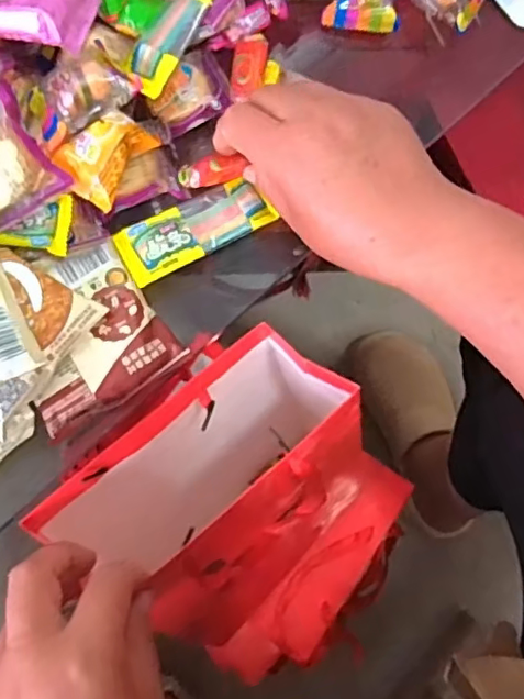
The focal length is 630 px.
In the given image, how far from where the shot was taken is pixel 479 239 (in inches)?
11.89

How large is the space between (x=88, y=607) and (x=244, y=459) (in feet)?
0.669

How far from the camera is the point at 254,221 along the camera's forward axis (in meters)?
0.375

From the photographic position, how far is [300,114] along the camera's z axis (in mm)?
317

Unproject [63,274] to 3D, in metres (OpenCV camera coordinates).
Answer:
(-0.116, -0.044, 0.363)

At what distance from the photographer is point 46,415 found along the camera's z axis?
13.66 inches

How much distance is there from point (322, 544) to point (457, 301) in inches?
13.53

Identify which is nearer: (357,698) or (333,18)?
(333,18)

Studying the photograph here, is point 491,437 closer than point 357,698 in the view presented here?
Yes

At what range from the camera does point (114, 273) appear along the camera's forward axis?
1.194 ft

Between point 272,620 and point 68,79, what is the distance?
47.6 centimetres

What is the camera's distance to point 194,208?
1.250 ft

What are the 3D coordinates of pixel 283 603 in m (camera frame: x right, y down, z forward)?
(0.019, 0.226, 0.581)

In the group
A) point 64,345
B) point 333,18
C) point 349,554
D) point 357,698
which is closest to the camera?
point 64,345

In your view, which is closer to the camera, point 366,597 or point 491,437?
point 491,437

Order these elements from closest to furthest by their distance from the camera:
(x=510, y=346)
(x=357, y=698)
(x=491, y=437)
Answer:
(x=510, y=346)
(x=491, y=437)
(x=357, y=698)

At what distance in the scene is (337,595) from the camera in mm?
589

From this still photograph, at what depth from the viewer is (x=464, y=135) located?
2.620ft

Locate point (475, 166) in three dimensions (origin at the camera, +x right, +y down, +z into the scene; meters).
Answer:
(0.279, -0.241, 0.810)

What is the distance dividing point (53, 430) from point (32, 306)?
6.9 centimetres

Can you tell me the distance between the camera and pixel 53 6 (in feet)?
1.057

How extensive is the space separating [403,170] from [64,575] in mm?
271

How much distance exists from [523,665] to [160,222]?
354mm
